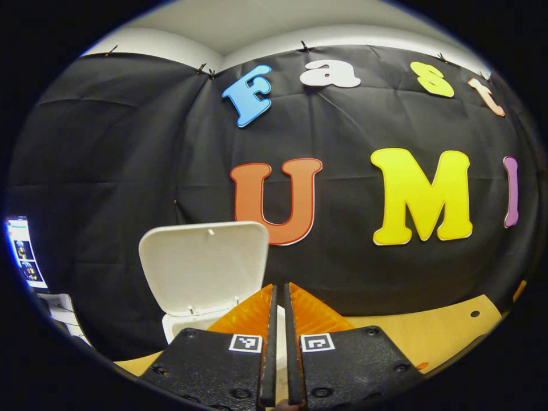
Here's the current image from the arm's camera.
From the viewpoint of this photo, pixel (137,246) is 56.2 cm away.
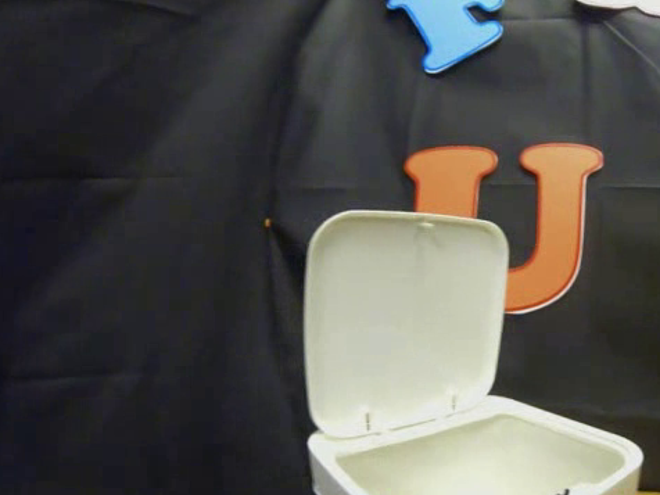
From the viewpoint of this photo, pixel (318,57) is 89.4 cm away.
